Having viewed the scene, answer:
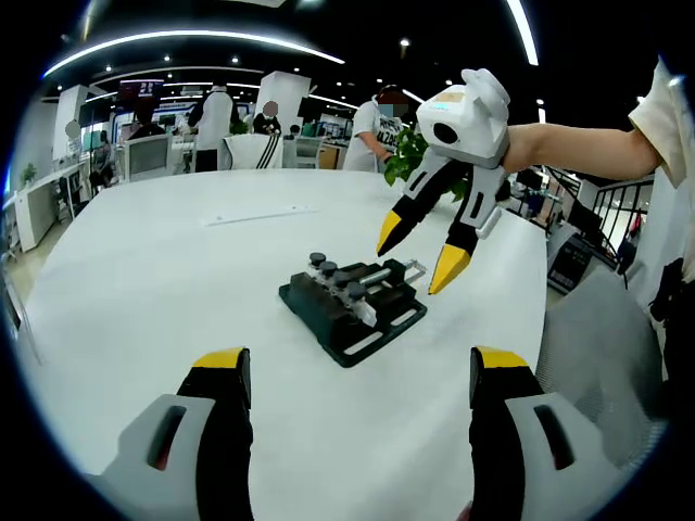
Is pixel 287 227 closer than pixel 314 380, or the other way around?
pixel 314 380

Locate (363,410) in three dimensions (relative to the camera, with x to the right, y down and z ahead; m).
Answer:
(0.007, 0.136, 0.162)

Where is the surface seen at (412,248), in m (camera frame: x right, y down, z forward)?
(0.126, -0.009, 0.497)

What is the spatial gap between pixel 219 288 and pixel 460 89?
34.8 cm

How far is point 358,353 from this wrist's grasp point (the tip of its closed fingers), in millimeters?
110

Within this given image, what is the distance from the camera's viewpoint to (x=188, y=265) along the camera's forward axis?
28.6 centimetres

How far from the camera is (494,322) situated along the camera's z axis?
0.980 feet

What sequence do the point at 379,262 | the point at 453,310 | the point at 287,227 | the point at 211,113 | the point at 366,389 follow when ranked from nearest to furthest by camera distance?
1. the point at 366,389
2. the point at 453,310
3. the point at 379,262
4. the point at 287,227
5. the point at 211,113

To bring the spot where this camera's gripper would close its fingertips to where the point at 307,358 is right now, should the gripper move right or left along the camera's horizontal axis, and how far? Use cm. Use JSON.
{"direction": "left", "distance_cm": 5.0}

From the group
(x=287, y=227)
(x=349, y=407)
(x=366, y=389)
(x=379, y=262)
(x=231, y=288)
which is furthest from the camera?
(x=287, y=227)

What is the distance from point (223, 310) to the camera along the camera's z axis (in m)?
0.230

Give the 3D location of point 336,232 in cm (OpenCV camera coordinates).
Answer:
(-4.1, -4.2, 49.0)

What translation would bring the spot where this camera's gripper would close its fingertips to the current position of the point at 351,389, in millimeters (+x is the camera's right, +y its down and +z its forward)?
(-7, 66, 66)

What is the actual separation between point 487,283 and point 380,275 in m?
0.268

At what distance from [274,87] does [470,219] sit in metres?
5.086

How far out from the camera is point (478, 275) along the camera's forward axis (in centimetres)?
43.9

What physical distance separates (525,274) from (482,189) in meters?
0.489

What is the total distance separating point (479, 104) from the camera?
135 mm

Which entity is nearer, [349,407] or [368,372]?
[349,407]

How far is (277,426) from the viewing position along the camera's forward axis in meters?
0.133

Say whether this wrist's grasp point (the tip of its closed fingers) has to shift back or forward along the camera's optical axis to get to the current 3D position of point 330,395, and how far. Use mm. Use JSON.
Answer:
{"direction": "forward", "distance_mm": 56}

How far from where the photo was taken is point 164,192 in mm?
566

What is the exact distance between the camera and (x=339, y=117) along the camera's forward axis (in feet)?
16.543

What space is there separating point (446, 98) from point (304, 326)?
0.876 ft

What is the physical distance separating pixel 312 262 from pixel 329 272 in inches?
1.02

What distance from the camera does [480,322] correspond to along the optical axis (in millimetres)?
296

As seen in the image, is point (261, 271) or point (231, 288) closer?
point (231, 288)
